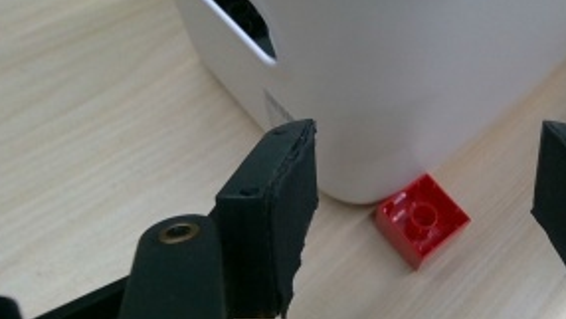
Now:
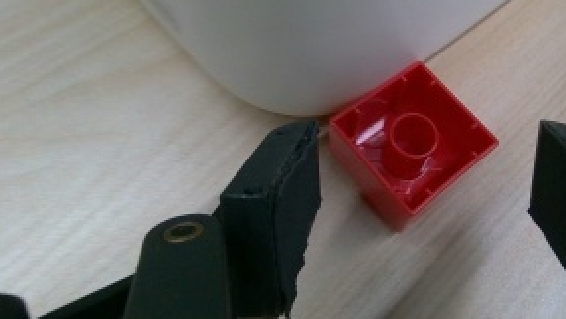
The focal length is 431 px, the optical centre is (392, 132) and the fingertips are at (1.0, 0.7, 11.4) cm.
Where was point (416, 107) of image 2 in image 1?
[425, 199]
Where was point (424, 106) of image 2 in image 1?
[429, 199]
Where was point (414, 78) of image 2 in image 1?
[424, 183]
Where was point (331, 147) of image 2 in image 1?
[376, 222]
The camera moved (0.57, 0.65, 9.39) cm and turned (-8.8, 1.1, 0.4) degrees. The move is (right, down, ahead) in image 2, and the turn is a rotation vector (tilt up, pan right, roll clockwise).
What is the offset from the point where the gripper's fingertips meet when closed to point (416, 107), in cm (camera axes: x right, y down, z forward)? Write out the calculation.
Match in image 1: (425, 199)
Lens distortion: small
Corrected for the turn = (425, 199) rotated by (8.8, -1.1, -0.4) degrees = (417, 132)
Parallax in y = 132 − 107 = 25 px
Pixels from centre = 132 − 132 = 0 px
Depth = (focal length × move down − pixels from centre × move ahead) / parallax = (431 × 0.65 − 0 × 9.39) / 25 = (280.15 − 0) / 25 = 280.15 / 25 = 11.2 cm
Right of the camera = (x − centre x) × depth / focal length = (416 − 392) × 11.2 / 431 = 0.6 cm
Down from the camera = (y − centre y) × depth / focal length = (107 − 132) × 11.2 / 431 = -0.6 cm
From the fingertips = (right, down, depth) − fingertips = (0.6, -0.6, 11.2) − (1.0, 0.7, 11.4) = (-0.4, -1.3, -0.2) cm
Between the fingers? maybe
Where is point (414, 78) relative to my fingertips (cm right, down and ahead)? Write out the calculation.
Match in image 1: (424, 183)
Lens distortion: small
Corrected for the turn = (424, 183) rotated by (8.8, -1.1, -0.4) degrees = (416, 116)
Parallax in y = 116 − 78 = 38 px
Pixels from centre = 116 − 132 = -16 px
Depth = (focal length × move down − pixels from centre × move ahead) / parallax = (431 × 0.65 − (-16) × 9.39) / 38 = (280.15 − (-150.24)) / 38 = 430.39 / 38 = 11.3 cm
Right of the camera = (x − centre x) × depth / focal length = (414 − 392) × 11.3 / 431 = 0.6 cm
Down from the camera = (y − centre y) × depth / focal length = (78 − 132) × 11.3 / 431 = -1.4 cm
From the fingertips = (right, down, depth) − fingertips = (0.6, -1.4, 11.3) − (1.0, 0.7, 11.4) = (-0.4, -2.1, -0.1) cm
Between the fingers? no
